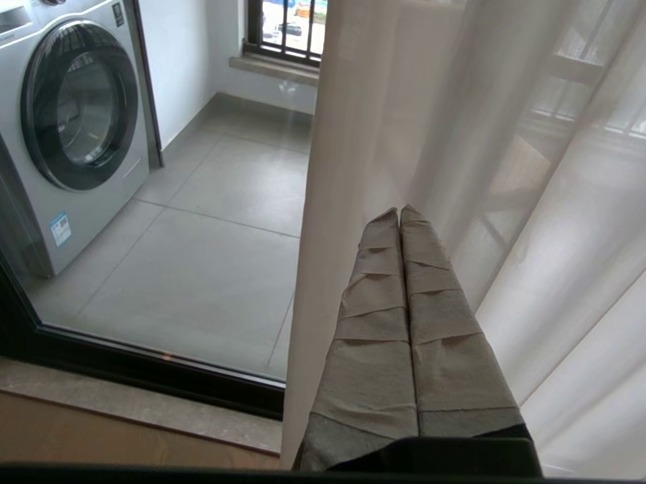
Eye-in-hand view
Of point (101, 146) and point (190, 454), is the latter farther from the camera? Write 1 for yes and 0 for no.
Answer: 0
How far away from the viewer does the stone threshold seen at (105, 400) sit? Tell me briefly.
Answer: Estimated at 1.1 m.
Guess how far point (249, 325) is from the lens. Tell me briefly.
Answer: Depth: 1.4 m.
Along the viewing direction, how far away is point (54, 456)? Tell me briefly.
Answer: About 1.0 m from the camera.
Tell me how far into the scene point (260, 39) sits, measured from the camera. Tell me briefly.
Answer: 2.1 m.
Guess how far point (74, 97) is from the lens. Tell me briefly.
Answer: The depth is 1.2 m.
